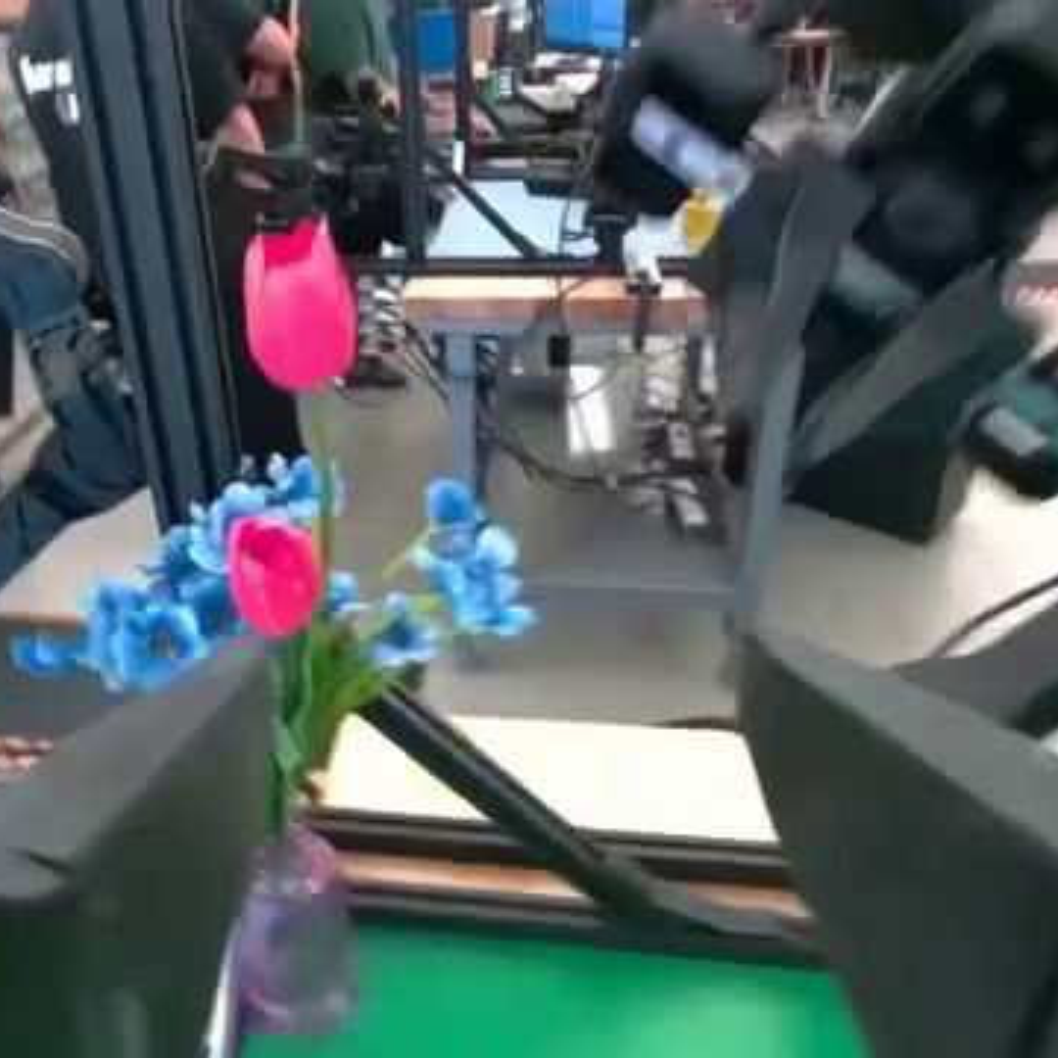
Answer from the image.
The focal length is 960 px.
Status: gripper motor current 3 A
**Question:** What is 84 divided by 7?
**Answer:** 84 divided by 7 is 12.

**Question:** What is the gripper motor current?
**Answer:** 3 A

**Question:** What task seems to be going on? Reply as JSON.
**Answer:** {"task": "arranging flowers in a vase"}

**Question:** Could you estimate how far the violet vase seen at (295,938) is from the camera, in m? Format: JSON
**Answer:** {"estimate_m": 0.477}

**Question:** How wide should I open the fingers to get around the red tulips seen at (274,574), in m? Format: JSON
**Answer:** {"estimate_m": 0.032}

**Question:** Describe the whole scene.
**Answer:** A gripper's dark jaws frame a vase of pink and blue flowers beside a green surface. Behind it is a busy workshop with metal frames, tables, cables and people standing at the upper left. Blurry dark equipment fills the upper right.

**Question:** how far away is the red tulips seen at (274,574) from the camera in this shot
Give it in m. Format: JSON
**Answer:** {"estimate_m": 0.323}

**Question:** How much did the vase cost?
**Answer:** I can't tell the vase's price from this photo.

